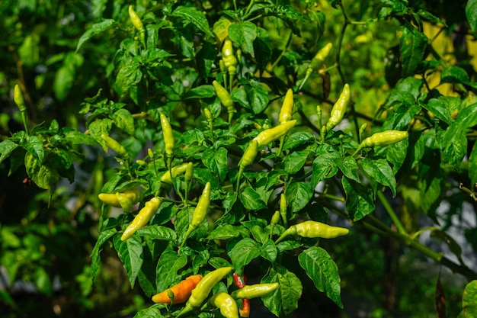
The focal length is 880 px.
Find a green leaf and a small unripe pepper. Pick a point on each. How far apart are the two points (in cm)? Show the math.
Green leaf: at (322, 272), depth ≈ 60.5 cm
Small unripe pepper: at (314, 230), depth ≈ 61.4 cm
Difference in the image plane ≈ 2.8 cm
Depth difference = 61.4 - 60.5 = 0.9 cm
Straight-line distance = √(difference in the image plane² + depth difference²) = √(2.8² + 0.9²) = 2.9 cm
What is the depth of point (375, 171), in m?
0.626
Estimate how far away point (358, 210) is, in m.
0.643
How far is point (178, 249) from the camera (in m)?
0.624
